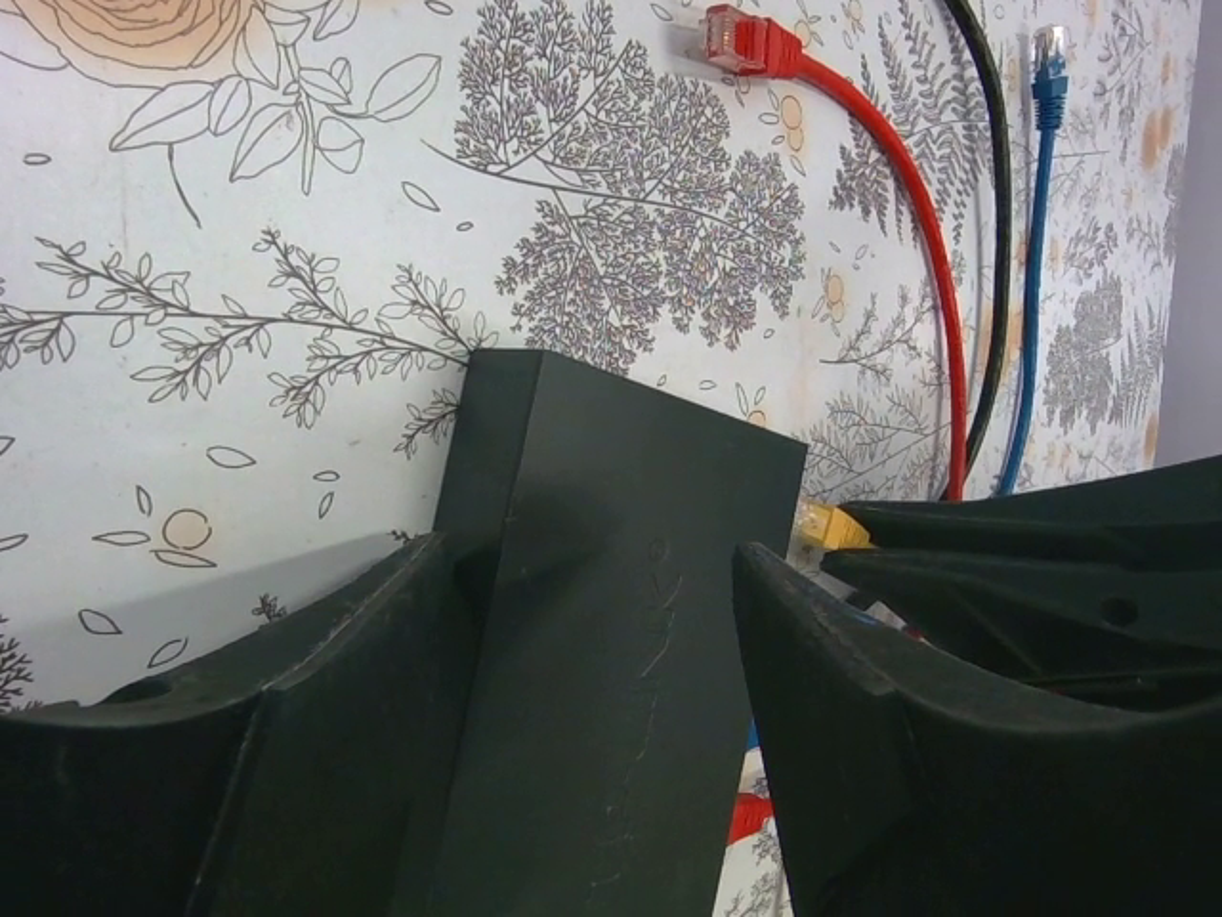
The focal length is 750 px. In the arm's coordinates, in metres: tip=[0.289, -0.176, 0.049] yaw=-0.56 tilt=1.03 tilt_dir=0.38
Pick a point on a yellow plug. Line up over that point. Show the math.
Yellow plug: at (825, 526)
Going straight down, the gripper lands at: (572, 551)
Error right in the image ≈ 0.110 m
Error up in the image ≈ -0.009 m (as if seen from straight overhead; perspective puts the point's pixel above the landing spot)
Image right, in the arm's axes = (cos(yaw), sin(yaw)) = (cos(-0.56), sin(-0.56)) = (0.847, -0.531)
Image up, in the arm's axes = (-sin(yaw), cos(yaw)) = (0.531, 0.847)
Move = error right × image right + error up × image up = 0.110 × (0.847, -0.531) + (-0.009) × (0.531, 0.847) = (0.088, -0.066) m
New position = tip + move = (0.289, -0.176) + (0.088, -0.066) = (0.377, -0.242) m
Length of the move = √(0.088² + (-0.066)²) = 0.110 m
Already lined up (within 0.02 m)? 0.110 ≥ 0.02, so no
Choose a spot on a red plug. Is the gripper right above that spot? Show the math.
Red plug: at (745, 42)
Going straight down, the gripper lands at: (572, 551)
Error right in the image ≈ 0.066 m
Error up in the image ≈ 0.122 m
Image right, in the arm's axes = (cos(yaw), sin(yaw)) = (cos(-0.56), sin(-0.56)) = (0.847, -0.531)
Image up, in the arm's axes = (-sin(yaw), cos(yaw)) = (0.531, 0.847)
Move = error right × image right + error up × image up = 0.066 × (0.847, -0.531) + 0.122 × (0.531, 0.847) = (0.121, 0.068) m
New position = tip + move = (0.289, -0.176) + (0.121, 0.068) = (0.410, -0.108) m
Length of the move = √(0.121² + 0.068²) = 0.139 m
Lined up (within 0.02 m)? 0.139 ≥ 0.02, so no
